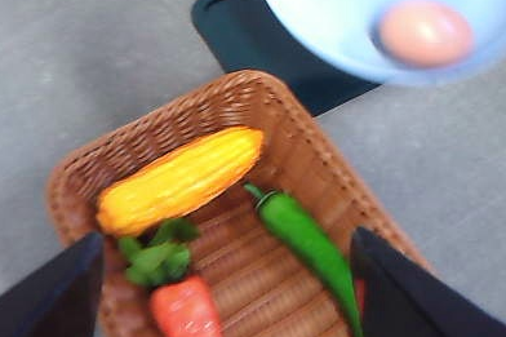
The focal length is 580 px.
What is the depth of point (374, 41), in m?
0.471
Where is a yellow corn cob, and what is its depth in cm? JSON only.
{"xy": [191, 174], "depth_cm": 43.2}
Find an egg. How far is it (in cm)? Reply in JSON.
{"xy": [421, 32], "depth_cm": 44.9}
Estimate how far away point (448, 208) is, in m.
0.475
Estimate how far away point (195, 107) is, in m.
0.462
